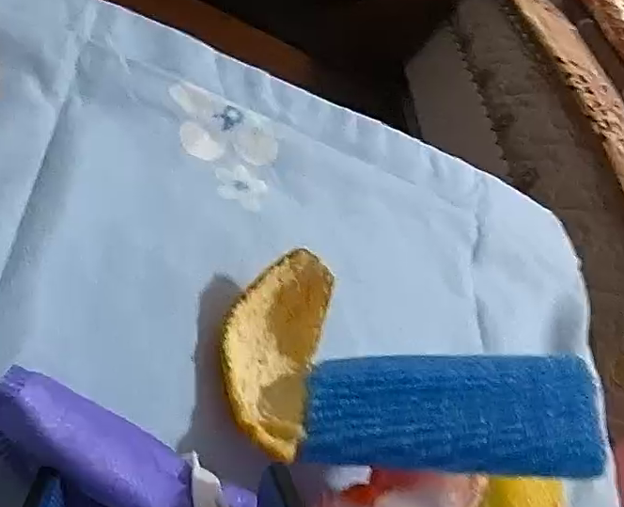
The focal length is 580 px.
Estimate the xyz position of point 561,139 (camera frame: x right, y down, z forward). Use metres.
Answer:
(0.413, -0.191, 0.874)

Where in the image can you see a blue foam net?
[453, 414]

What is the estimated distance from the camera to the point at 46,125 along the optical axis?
0.178m

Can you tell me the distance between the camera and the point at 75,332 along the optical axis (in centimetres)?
14.8

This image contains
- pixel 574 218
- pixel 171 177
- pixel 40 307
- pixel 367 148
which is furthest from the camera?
pixel 574 218

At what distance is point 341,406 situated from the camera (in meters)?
0.160

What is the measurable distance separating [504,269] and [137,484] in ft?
0.810

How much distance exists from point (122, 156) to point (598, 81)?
105.6 cm

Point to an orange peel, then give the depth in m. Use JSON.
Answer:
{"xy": [270, 348], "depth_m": 0.177}

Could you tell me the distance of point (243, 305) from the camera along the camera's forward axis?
0.574ft

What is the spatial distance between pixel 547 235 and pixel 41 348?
1.017ft

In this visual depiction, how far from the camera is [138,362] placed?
155 millimetres

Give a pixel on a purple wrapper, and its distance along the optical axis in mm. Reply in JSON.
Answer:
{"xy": [95, 451], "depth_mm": 105}

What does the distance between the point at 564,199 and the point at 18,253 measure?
83.3 cm

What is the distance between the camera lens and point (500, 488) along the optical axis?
181 mm

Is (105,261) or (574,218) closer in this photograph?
(105,261)

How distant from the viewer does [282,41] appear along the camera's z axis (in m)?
1.350

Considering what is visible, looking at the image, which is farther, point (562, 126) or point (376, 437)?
point (562, 126)

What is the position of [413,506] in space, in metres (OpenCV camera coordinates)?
(0.030, 0.065, 0.143)

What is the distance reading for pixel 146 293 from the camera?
169 millimetres
